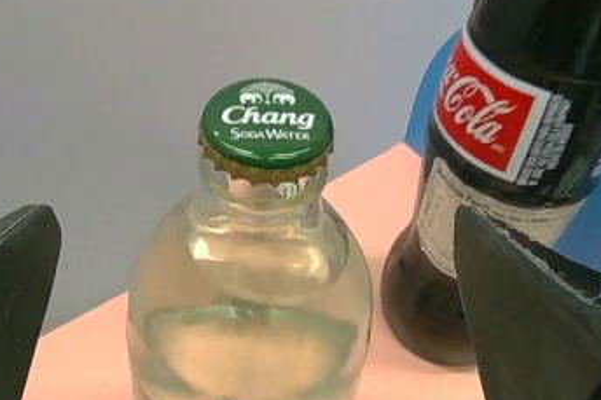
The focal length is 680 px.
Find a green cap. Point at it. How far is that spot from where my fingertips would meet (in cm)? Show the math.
Where the fingertips would meet: pixel (252, 219), depth ~ 14.8 cm
Green cap: pixel (266, 131), depth ~ 13.6 cm
Forward = object depth - fingertip depth = 13.6 - 14.8 = -1.2 cm
Right of the fingertips ~ 0.3 cm
Down from the fingertips ~ -1.9 cm
Distance = sqrt(forward**2 + right**2 + down**2) = sqrt((-1.2)**2 + 0.3**2 + (-1.9)**2) = 2.3 cm
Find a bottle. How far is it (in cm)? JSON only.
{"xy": [549, 58], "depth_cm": 19.2}
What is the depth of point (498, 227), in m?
0.124
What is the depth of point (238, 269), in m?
0.158
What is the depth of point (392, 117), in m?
0.543
